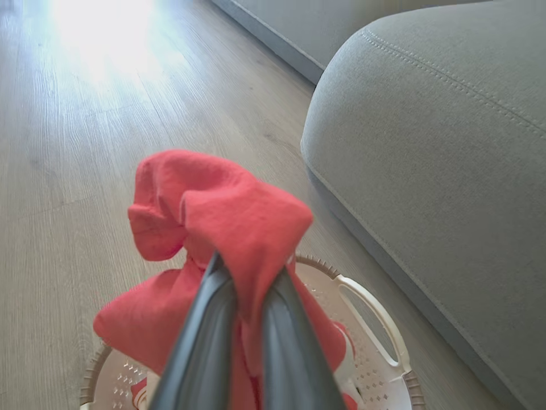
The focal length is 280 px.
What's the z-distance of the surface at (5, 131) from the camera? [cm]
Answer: 66.0 centimeters
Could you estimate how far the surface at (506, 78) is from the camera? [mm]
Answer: 276 millimeters
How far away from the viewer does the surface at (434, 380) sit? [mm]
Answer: 424 millimeters
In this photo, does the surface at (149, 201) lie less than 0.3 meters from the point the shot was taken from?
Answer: yes
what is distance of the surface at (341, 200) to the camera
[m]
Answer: 0.462 meters
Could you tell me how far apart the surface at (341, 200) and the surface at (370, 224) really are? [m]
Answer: 0.062 meters
